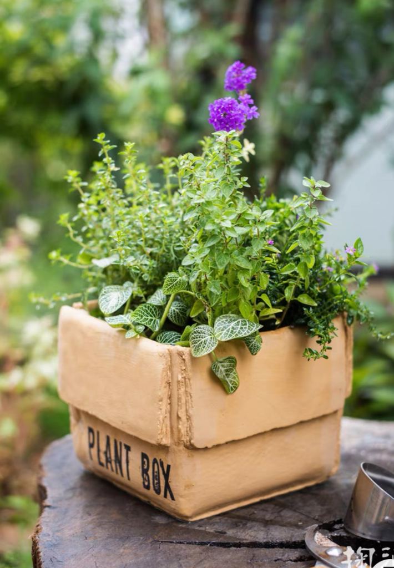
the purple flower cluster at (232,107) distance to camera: 679 mm.
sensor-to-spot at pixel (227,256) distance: 662 mm.
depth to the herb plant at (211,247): 670 mm.
